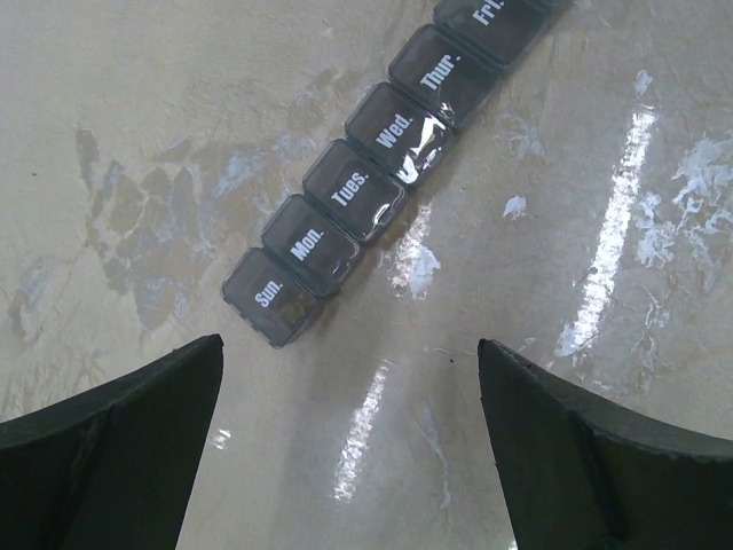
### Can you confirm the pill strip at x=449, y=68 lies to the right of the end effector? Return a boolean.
True

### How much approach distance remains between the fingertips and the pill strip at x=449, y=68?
Roughly 95 mm

